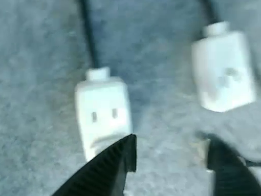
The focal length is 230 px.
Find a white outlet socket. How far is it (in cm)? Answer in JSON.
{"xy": [103, 118], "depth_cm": 13.6}
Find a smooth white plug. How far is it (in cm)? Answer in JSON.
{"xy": [223, 73], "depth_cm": 14.7}
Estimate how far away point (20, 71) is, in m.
0.13
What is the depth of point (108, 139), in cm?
14.1
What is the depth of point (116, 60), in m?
0.15
